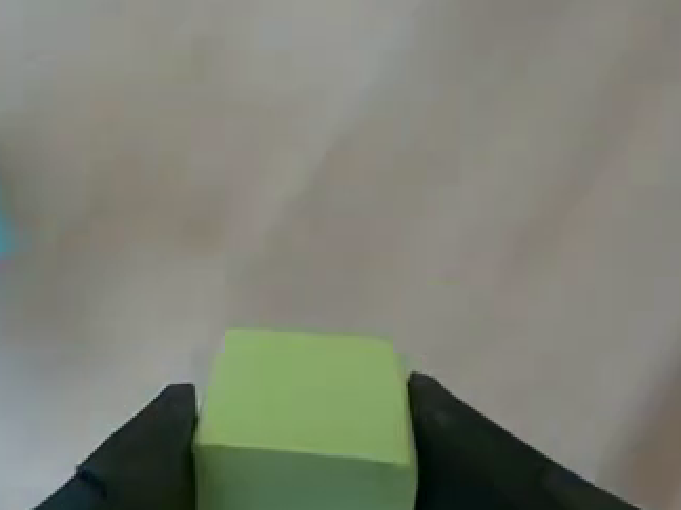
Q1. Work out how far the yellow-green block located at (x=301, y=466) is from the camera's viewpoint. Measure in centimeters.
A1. 8.5

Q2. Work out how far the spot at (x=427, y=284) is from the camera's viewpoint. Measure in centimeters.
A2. 19.9

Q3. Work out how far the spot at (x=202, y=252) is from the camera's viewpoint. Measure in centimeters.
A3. 17.3

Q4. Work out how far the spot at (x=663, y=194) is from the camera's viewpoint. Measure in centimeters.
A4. 22.6

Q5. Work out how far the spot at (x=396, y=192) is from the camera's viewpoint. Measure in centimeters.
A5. 19.2

